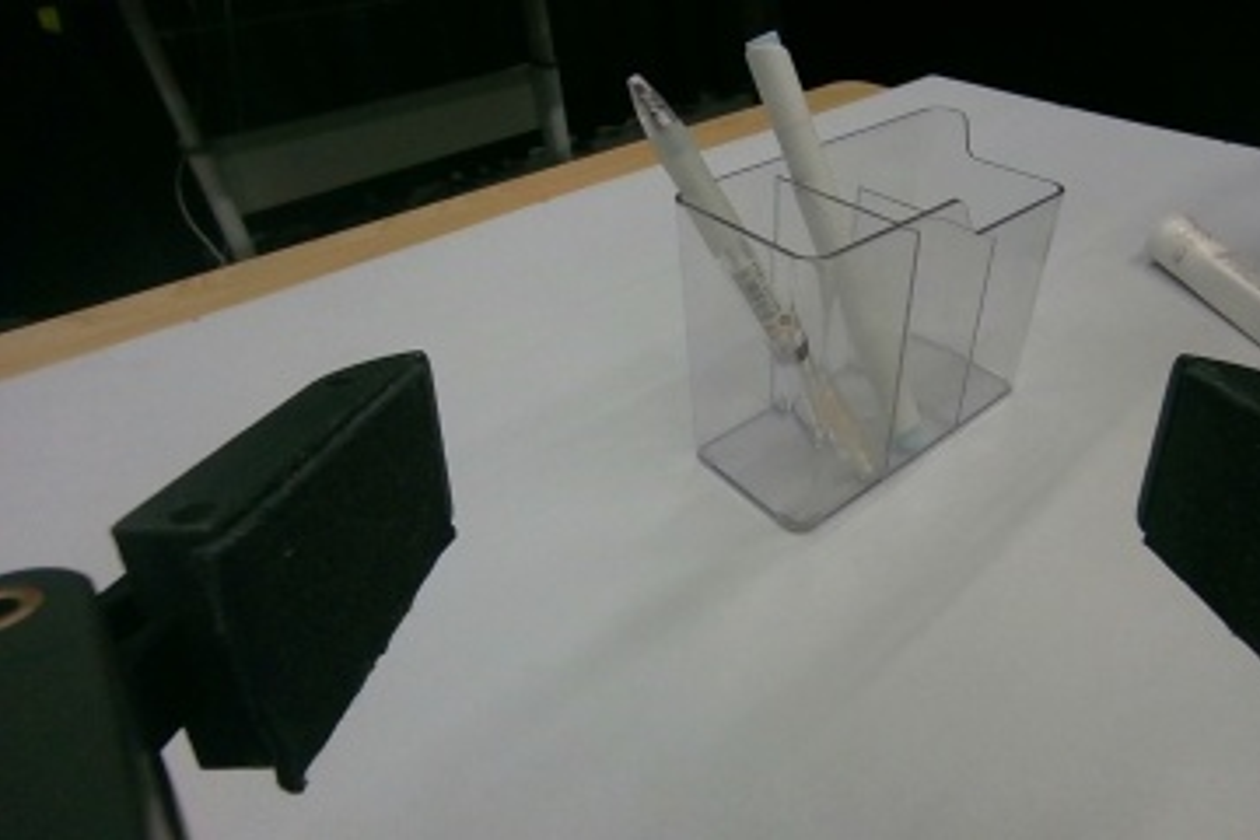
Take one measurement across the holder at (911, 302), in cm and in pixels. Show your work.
Real span ≈ 13.0 cm
Edges: (691, 377), (1040, 261)
Apparent span = √((1040 − 691)² + (377 − 261)²) = 368 px
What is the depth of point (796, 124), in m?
0.236
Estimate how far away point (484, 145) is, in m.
1.840
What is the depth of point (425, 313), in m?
0.373
